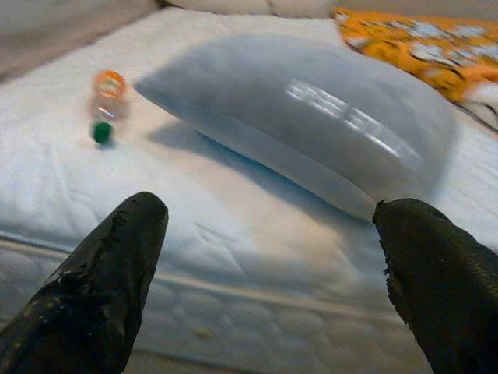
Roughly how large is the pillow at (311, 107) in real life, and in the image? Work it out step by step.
True span ≈ 33.2 cm
Opposite edges: (199, 46), (438, 177)
Span in pixels = √((438 − 199)² + (177 − 46)²) = 273 px
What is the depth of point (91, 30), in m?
0.910
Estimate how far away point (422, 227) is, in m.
0.079
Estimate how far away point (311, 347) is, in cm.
46.2
